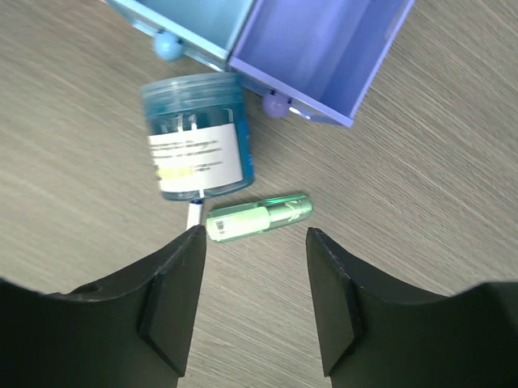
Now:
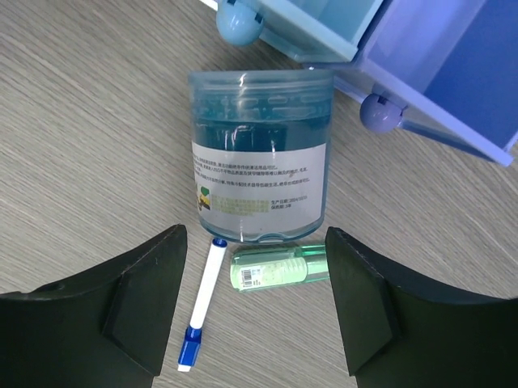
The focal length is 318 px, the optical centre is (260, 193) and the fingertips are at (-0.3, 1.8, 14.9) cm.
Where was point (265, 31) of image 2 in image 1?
[188, 49]
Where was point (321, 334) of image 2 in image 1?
[298, 283]
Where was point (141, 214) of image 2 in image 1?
[132, 185]
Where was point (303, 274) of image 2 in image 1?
[267, 222]
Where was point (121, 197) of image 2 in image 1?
[115, 172]
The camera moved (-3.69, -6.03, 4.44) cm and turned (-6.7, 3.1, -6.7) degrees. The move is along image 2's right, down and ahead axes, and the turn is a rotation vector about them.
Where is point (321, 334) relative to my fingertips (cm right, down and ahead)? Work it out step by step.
Same point in image 1: (298, 283)
Lens distortion: small
Without the rotation = (298, 283) rotated by (6.7, -3.1, 6.7) degrees = (272, 246)
Parallax in y = 246 - 334 = -88 px
Pixels from centre = 246 - 193 = 53 px
Depth = (focal length × move down - pixels from centre × move ahead) / parallax = (318 × (-6.03) - 53 × 4.44) / (-88) = (-1917.54 - 235.32) / (-88) = -2152.86 / (-88) = 24.5 cm
Right of the camera = (x - centre x) × depth / focal length = (321 - 260) × 24.5 / 318 = 4.7 cm
Down from the camera = (y - centre y) × depth / focal length = (334 - 193) × 24.5 / 318 = 10.9 cm
From the fingertips = (right, down, depth) - fingertips = (4.7, 10.9, 24.5) - (-0.3, 1.8, 14.9) = (5.0, 9.1, 9.6) cm
Between the fingers? no
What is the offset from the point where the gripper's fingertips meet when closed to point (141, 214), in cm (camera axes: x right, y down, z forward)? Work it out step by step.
Same point in image 1: (132, 185)
Lens distortion: small
Without the rotation = (132, 185) rotated by (6.7, -3.1, 6.7) degrees = (114, 130)
Parallax in y = 130 - 214 = -84 px
Pixels from centre = 130 - 193 = -63 px
Depth = (focal length × move down - pixels from centre × move ahead) / parallax = (318 × (-6.03) - (-63) × 4.44) / (-84) = (-1917.54 - (-279.72)) / (-84) = -1637.82 / (-84) = 19.5 cm
Right of the camera = (x - centre x) × depth / focal length = (141 - 260) × 19.5 / 318 = -7.3 cm
Down from the camera = (y - centre y) × depth / focal length = (214 - 193) × 19.5 / 318 = 1.3 cm
From the fingertips = (right, down, depth) - fingertips = (-7.3, 1.3, 19.5) - (-0.3, 1.8, 14.9) = (-7.0, -0.5, 4.6) cm
Between the fingers? no
